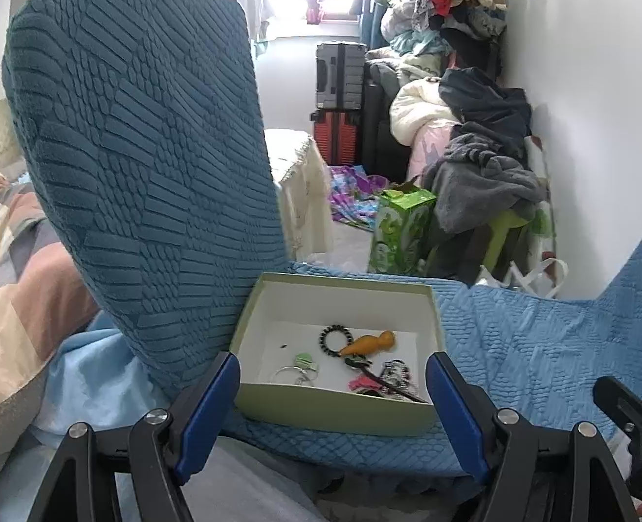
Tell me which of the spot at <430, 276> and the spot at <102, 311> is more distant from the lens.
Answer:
The spot at <430, 276>
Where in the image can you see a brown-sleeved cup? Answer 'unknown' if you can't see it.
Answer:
unknown
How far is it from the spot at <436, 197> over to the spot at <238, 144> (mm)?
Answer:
796 millimetres
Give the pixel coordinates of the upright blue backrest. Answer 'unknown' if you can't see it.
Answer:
<143, 191>
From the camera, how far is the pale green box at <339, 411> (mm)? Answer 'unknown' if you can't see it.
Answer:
301 millimetres
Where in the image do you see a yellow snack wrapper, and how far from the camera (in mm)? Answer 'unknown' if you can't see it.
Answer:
unknown
